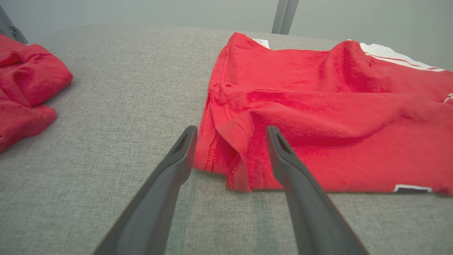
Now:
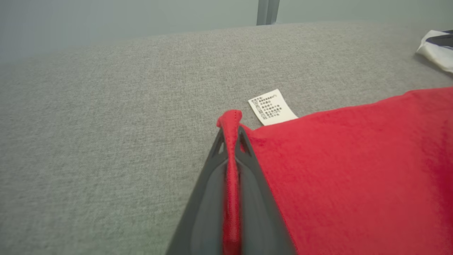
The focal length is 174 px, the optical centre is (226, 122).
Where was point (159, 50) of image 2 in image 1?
[195, 34]
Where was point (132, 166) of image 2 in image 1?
[176, 82]
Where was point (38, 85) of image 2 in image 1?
[115, 40]
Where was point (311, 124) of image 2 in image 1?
[280, 82]
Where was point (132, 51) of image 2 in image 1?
[177, 32]
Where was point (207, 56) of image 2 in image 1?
[226, 42]
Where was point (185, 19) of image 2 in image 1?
[212, 24]
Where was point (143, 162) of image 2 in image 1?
[182, 82]
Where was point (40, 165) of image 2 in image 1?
[123, 74]
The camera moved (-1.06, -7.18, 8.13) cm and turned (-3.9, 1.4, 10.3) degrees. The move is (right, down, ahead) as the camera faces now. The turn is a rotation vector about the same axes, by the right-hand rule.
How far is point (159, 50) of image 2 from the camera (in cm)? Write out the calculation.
Match in image 1: (195, 34)
Lens distortion: small
Without the rotation = (195, 34) rotated by (3.9, -1.4, -10.3) degrees = (172, 26)
Shift in y = 26 - 50 = -24 px
Pixels from centre = 26 - 122 = -96 px
Depth = (focal length · move down - pixels from centre · move ahead) / shift = (174 · (-7.18) - (-96) · 8.13) / (-24) = (-1249.32 - (-780.48)) / (-24) = -468.84 / (-24) = 19.5 cm
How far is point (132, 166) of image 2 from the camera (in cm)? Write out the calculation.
Match in image 1: (176, 82)
Lens distortion: small
Without the rotation = (176, 82) rotated by (3.9, -1.4, -10.3) degrees = (163, 79)
Shift in y = 79 - 166 = -87 px
Pixels from centre = 79 - 122 = -43 px
Depth = (focal length · move down - pixels from centre · move ahead) / shift = (174 · (-7.18) - (-43) · 8.13) / (-87) = (-1249.32 - (-349.59)) / (-87) = -899.73 / (-87) = 10.3 cm
